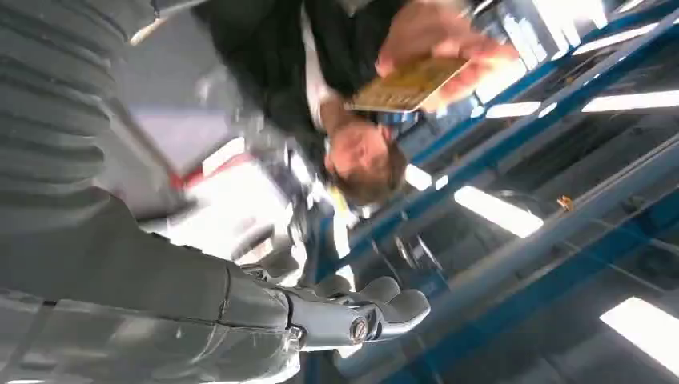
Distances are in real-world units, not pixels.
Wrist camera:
d(the point at 558,270, the point at 653,218): 0.64 metres
the point at 595,216 distance from viewpoint: 2.41 metres
estimated depth of the point at 558,270: 2.20 metres
